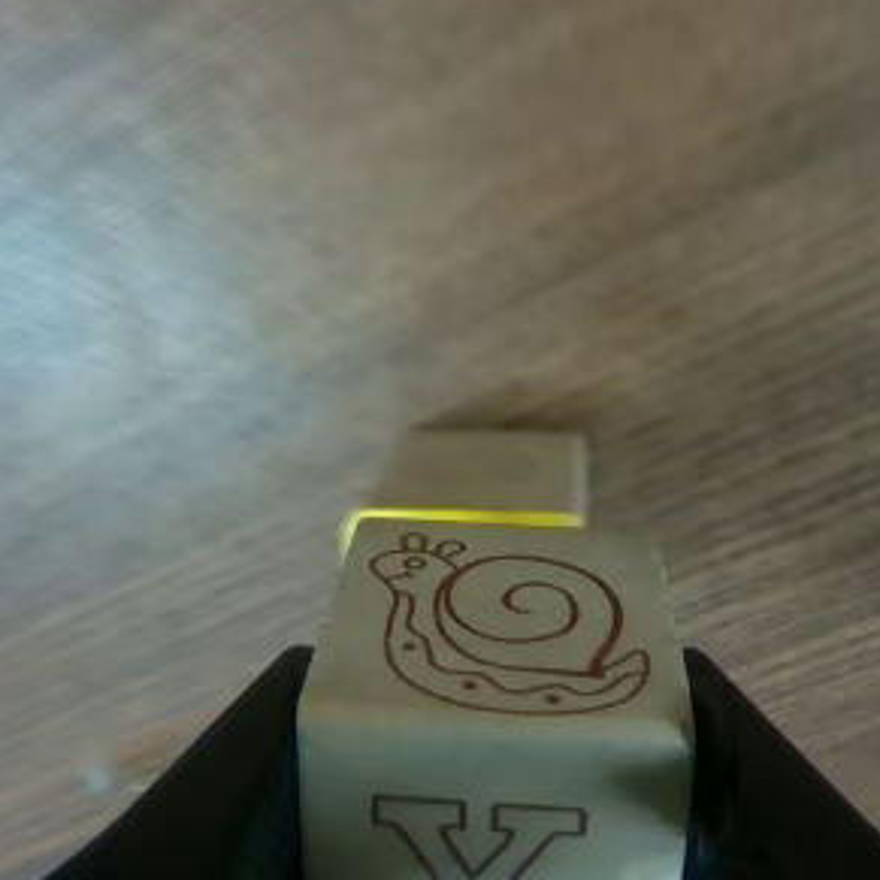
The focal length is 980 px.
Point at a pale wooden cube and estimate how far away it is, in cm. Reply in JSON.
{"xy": [494, 715], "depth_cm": 7.6}
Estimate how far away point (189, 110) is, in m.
0.148
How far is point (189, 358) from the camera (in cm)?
15.7
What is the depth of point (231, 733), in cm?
7.3
